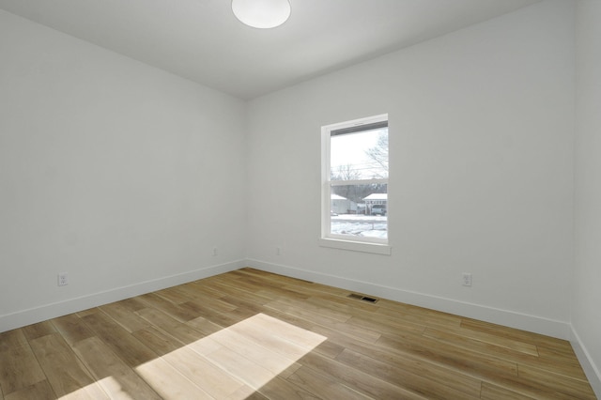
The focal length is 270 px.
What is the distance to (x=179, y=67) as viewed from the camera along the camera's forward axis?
346cm

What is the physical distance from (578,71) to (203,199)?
4204mm

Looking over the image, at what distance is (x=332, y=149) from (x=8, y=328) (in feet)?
12.5

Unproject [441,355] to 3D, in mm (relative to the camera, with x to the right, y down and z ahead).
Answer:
(1047, 1151, 2006)

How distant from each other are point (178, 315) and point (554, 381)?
3008mm

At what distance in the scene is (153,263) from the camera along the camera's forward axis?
11.3 ft

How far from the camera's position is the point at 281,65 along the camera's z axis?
3406mm

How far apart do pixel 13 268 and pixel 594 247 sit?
178 inches

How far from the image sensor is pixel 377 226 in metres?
3.36

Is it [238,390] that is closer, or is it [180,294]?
[238,390]

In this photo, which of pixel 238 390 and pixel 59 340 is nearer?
pixel 238 390

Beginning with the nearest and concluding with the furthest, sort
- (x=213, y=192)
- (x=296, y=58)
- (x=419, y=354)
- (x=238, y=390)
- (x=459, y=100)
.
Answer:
1. (x=238, y=390)
2. (x=419, y=354)
3. (x=459, y=100)
4. (x=296, y=58)
5. (x=213, y=192)

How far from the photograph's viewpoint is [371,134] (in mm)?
3428

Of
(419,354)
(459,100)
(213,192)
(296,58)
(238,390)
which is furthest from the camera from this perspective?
(213,192)

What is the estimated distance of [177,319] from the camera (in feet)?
8.59

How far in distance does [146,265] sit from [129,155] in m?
1.36

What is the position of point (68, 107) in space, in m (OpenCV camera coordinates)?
(-2.36, -0.94, 2.75)

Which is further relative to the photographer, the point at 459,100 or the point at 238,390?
the point at 459,100

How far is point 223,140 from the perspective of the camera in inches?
169

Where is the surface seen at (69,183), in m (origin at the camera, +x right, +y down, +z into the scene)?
(-2.35, -0.17, 2.76)

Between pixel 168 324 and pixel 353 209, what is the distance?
95.7 inches

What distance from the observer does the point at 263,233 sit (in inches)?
174

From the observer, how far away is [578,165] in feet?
6.82
